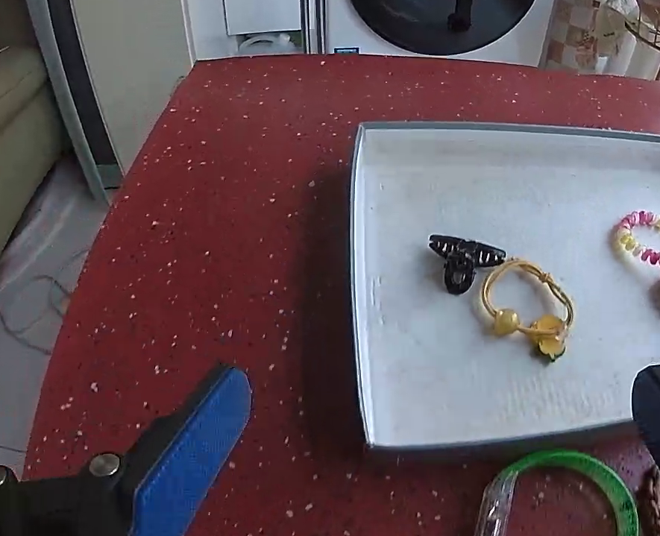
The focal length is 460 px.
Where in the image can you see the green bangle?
(553, 530)

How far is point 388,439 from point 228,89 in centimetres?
34.0

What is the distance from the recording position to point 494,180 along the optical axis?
294 millimetres

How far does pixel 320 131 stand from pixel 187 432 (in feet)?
0.96

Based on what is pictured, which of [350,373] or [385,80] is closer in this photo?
[350,373]

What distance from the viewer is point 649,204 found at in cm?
27.1

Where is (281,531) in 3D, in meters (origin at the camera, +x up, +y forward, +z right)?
(-0.113, 0.176, -0.027)

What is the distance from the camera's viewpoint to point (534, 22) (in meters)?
1.01

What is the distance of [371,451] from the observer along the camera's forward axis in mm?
164

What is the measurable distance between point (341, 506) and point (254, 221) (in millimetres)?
179

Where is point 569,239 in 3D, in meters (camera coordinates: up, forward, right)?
(0.016, 0.256, 0.147)

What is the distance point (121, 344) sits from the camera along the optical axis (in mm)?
243

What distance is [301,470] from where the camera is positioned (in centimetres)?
19.4

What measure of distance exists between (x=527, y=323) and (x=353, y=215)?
0.11 m

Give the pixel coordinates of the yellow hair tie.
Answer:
[528, 309]

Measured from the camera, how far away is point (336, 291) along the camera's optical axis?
0.25 m

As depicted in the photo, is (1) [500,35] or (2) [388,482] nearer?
(2) [388,482]

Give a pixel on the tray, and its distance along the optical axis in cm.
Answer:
[599,137], 28.1 cm

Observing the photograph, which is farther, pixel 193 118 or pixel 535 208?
pixel 193 118

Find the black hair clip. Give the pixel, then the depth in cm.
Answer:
(462,256), 23.6 cm

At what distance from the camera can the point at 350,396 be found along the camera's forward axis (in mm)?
214
